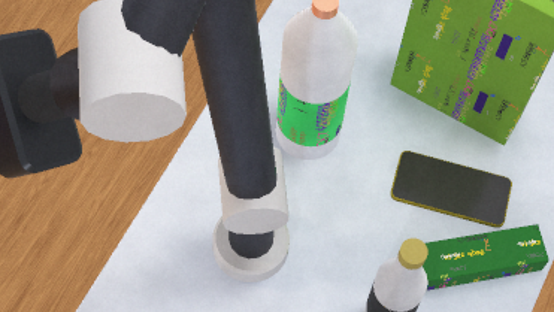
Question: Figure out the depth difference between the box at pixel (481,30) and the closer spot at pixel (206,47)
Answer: 0.39 metres.

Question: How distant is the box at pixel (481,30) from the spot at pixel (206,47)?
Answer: 0.50 metres.

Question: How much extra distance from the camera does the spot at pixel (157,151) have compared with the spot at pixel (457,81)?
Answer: 0.99 metres.

